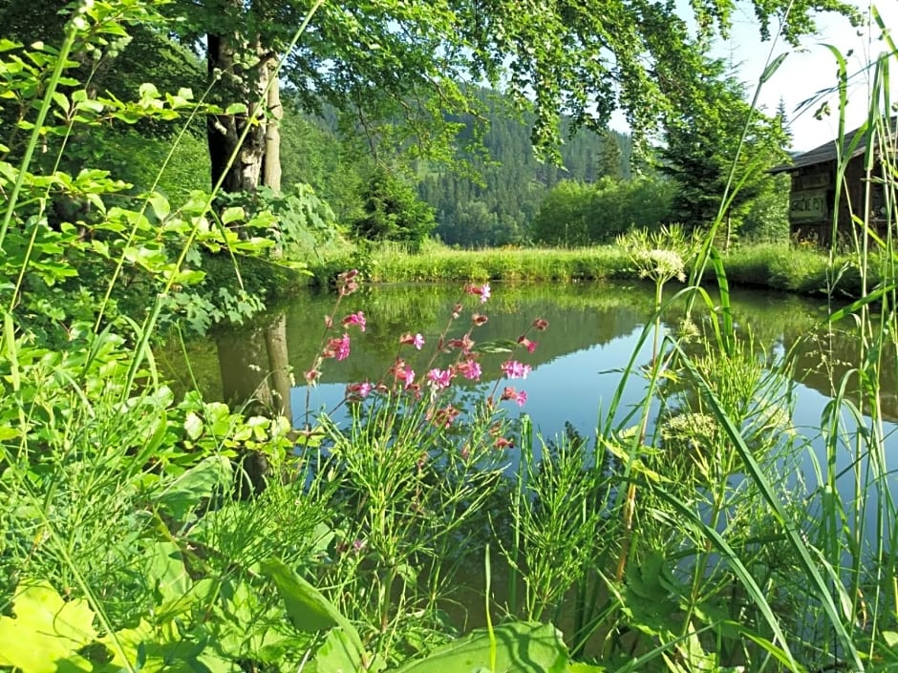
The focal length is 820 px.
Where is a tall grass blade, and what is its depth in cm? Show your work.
Location: (780, 514)
Edges: (676, 345), (863, 668)
Apparent size = √((863 − 676)² + (668 − 345)²) = 373 px
True size ≈ 45.0 cm
Distance = focal length × true size ÷ apparent size = 820 × 45.0 ÷ 373 = 98.9 cm
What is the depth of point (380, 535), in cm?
117.3
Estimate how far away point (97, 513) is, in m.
1.057
